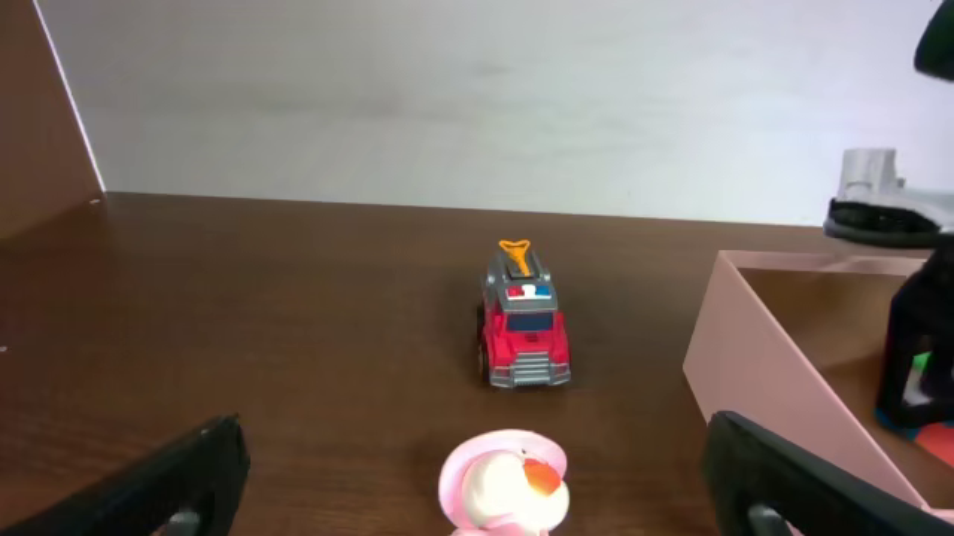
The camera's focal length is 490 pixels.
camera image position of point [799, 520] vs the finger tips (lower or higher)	lower
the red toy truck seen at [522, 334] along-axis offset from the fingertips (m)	0.211
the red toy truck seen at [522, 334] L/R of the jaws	right
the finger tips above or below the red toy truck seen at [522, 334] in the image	below
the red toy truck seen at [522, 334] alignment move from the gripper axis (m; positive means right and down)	0.031, 0.116
